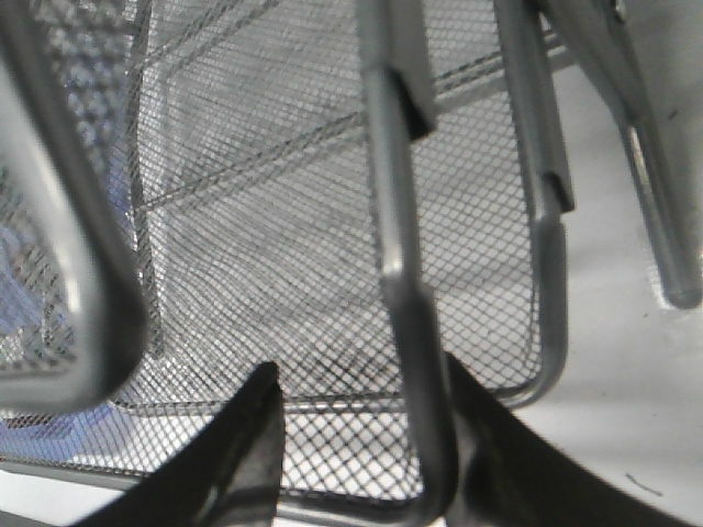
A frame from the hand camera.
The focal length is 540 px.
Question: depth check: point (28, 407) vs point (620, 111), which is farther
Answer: point (620, 111)

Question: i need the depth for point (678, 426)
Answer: 0.162 m

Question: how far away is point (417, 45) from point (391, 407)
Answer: 0.158 m

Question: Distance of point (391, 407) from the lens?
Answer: 0.209 m

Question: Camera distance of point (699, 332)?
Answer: 0.161 m

